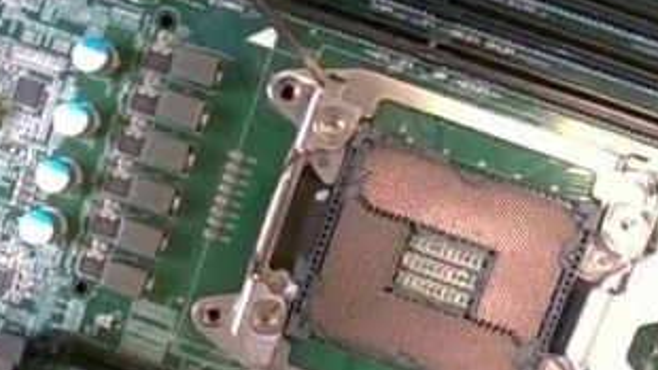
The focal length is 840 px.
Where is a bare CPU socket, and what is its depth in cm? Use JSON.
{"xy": [438, 260], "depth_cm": 19.7}
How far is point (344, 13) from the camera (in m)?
0.19
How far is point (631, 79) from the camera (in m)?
0.19
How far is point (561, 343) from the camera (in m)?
0.20
